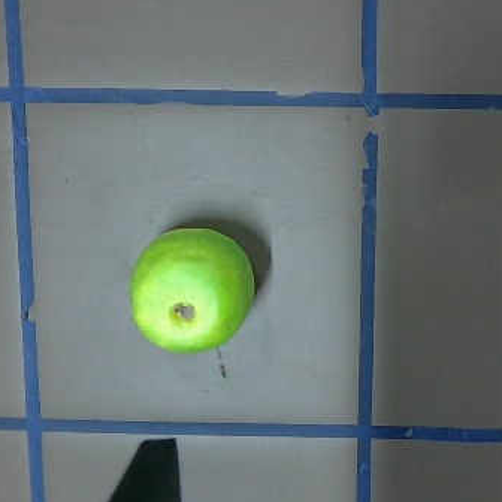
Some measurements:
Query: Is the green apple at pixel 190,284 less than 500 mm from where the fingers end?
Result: Yes.
